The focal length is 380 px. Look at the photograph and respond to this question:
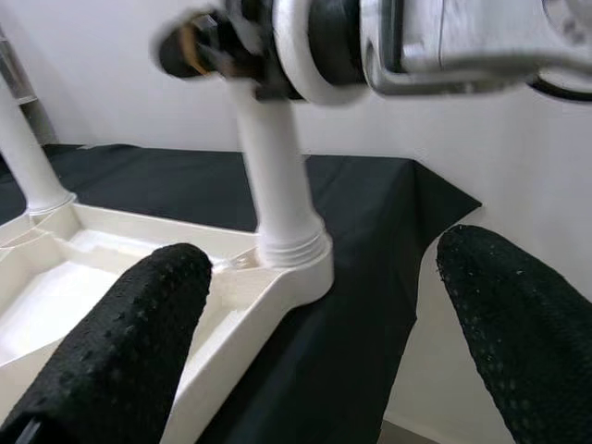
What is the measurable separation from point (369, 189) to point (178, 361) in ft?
1.210

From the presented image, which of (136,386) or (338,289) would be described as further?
(338,289)

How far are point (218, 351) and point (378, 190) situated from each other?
0.273 meters

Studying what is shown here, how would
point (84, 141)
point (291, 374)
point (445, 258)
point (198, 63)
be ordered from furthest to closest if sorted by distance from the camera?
1. point (84, 141)
2. point (291, 374)
3. point (198, 63)
4. point (445, 258)

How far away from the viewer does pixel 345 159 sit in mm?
507

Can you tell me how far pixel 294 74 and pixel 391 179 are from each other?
0.997 ft

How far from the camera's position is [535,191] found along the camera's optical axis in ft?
1.401

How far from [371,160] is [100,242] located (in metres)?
0.330

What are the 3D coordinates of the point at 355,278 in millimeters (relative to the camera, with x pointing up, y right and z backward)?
(-47, 44, -302)

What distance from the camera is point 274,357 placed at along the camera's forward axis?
232 millimetres

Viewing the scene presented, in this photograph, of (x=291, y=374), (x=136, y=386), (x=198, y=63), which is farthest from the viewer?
(x=291, y=374)

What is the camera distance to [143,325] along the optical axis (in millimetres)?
66

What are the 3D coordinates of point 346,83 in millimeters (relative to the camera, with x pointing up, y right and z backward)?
(57, 19, -161)

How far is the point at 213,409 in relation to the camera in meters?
0.204

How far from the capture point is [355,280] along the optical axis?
0.300 m

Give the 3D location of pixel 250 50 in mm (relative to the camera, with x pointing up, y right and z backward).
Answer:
(72, -21, -164)

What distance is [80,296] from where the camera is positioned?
327 millimetres

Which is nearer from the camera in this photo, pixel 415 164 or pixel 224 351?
pixel 224 351

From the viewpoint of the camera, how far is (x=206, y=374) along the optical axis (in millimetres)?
199

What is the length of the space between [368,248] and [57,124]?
31.21 inches

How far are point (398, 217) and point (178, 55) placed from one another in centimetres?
28.1

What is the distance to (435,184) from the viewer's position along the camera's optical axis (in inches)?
18.10

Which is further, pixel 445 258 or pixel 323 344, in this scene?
pixel 323 344
